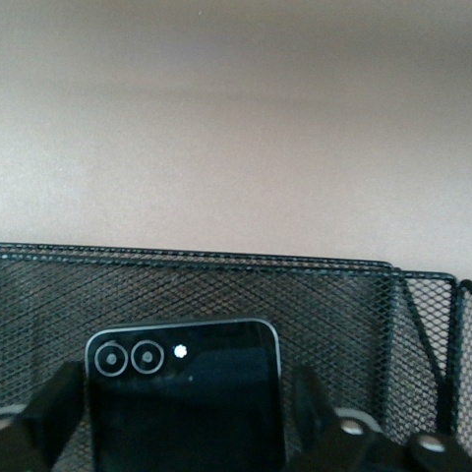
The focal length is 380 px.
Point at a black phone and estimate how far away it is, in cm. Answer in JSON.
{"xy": [183, 393], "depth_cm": 13.9}
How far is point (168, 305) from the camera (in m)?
0.226
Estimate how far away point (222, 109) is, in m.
0.227
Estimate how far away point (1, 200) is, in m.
0.225
